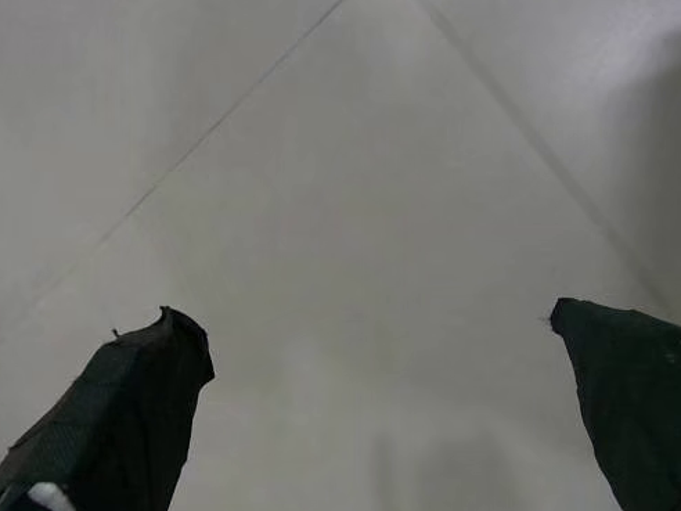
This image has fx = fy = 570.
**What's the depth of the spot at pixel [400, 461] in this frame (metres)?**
Roughly 0.401 metres.

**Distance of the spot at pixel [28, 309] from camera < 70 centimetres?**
Yes

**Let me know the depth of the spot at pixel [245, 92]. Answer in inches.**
About 17.9 inches from the camera.

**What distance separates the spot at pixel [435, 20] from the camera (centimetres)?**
It's roughly 40.2 centimetres from the lens.

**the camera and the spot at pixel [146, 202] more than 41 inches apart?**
No

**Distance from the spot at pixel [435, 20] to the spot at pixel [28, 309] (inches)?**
~16.7 inches

